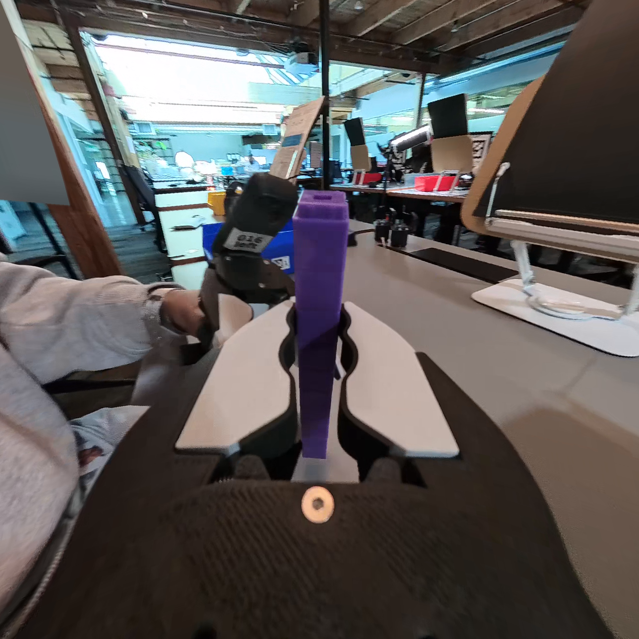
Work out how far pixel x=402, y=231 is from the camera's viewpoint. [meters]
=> around 0.782 meters
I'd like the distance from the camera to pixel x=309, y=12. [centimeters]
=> around 450.5 centimeters
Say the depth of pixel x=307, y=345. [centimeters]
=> around 12.8 centimeters
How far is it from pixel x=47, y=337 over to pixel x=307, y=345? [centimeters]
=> around 35.5 centimeters
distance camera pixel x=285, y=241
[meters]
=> around 0.593 meters
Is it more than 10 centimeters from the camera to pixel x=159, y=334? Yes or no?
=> yes
